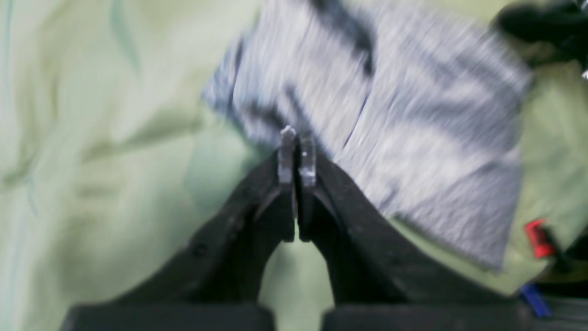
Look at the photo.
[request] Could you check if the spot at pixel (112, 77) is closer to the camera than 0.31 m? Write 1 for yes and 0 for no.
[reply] 1
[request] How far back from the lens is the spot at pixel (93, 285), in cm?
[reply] I'd estimate 15.8 cm.
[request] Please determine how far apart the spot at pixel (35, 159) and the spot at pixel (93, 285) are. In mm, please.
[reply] About 93 mm.
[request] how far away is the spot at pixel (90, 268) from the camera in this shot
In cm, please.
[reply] Somewhere near 15.9 cm.
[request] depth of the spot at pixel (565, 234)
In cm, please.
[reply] It's 25.5 cm away.
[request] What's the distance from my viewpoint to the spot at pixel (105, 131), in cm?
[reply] Roughly 17.6 cm.
